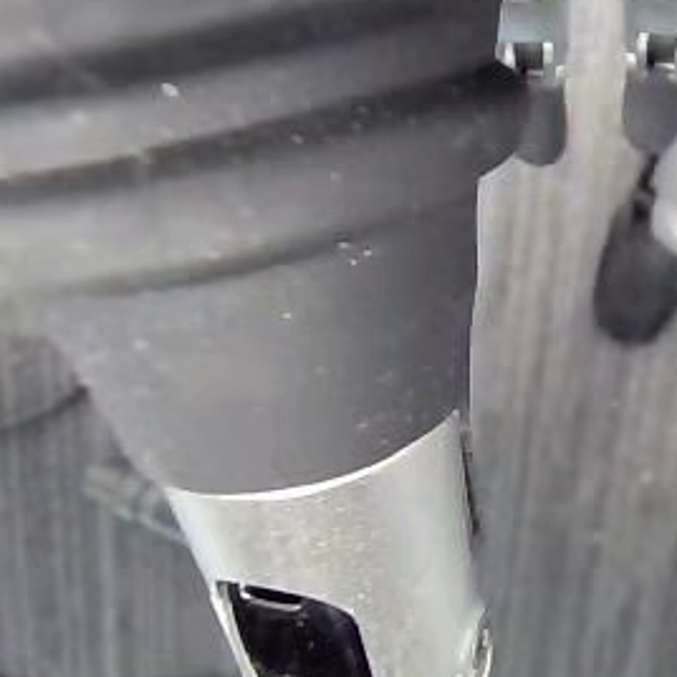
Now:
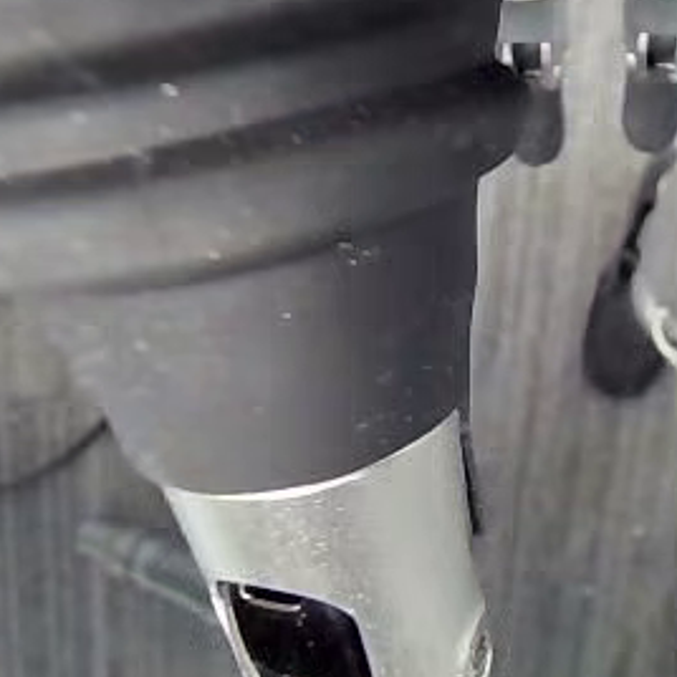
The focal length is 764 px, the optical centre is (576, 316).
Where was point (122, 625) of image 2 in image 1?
[130, 568]
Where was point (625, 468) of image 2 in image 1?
[634, 414]
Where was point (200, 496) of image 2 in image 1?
on the gripper
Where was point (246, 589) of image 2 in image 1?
on the gripper
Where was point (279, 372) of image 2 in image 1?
on the gripper
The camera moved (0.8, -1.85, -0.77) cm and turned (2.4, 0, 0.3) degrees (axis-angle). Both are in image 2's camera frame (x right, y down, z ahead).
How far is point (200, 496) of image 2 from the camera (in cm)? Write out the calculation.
Same point in image 1: it moves with the camera, so can't triangulate
Depth by eye ≈ 6.8 cm
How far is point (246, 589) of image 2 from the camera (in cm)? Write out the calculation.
Same point in image 1: it moves with the camera, so can't triangulate
Depth by eye ≈ 7.6 cm
